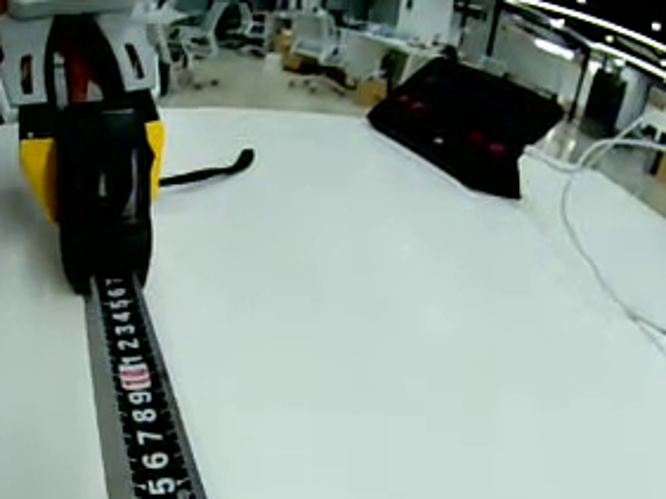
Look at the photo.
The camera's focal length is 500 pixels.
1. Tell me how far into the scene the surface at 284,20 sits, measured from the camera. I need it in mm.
4946 mm
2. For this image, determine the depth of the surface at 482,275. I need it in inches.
13.2 in
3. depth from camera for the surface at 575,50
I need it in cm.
501.6 cm
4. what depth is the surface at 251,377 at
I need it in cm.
19.7 cm
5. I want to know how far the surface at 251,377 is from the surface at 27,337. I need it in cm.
10.1 cm
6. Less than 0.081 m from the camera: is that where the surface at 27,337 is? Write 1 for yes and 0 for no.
0
